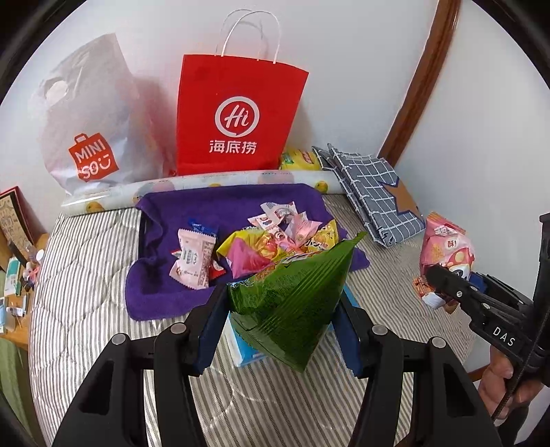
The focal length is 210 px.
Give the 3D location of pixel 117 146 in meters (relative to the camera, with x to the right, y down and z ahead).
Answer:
(-0.273, -0.146, 0.257)

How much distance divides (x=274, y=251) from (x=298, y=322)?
20.5 cm

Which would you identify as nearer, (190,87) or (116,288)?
(116,288)

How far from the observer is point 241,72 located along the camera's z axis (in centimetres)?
28.1

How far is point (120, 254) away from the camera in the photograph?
0.863 feet

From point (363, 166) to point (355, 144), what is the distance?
12.4cm

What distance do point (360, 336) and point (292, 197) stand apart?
1.274ft

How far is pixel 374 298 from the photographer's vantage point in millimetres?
326

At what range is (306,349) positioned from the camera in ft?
0.325

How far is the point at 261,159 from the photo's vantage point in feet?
1.424

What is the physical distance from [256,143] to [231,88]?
0.130 m

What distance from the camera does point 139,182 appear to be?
0.317m

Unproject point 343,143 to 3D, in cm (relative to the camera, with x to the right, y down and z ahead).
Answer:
(20.7, -28.9, 61.7)

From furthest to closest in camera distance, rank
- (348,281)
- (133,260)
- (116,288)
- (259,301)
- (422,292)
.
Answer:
(348,281), (133,260), (116,288), (422,292), (259,301)

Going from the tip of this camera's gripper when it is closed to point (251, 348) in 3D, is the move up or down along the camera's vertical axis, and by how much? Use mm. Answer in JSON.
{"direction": "down", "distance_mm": 74}

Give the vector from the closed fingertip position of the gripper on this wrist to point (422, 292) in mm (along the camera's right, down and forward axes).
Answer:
(131, 18, 24)

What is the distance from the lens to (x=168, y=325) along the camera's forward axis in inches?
8.68

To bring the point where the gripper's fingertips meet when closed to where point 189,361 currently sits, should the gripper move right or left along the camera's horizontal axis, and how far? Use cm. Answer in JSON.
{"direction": "left", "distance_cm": 3.1}

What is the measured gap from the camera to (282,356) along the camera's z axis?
10.4cm

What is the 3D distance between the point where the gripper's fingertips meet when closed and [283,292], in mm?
42

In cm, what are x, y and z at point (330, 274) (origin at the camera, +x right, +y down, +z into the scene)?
(2.2, 1.7, 8.5)

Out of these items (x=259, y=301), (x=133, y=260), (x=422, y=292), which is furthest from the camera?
(x=133, y=260)

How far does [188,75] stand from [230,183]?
0.221m

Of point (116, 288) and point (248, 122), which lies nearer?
point (116, 288)

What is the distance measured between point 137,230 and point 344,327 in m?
0.354

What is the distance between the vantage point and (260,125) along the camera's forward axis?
37.5 cm

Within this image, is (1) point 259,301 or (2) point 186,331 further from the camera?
(1) point 259,301
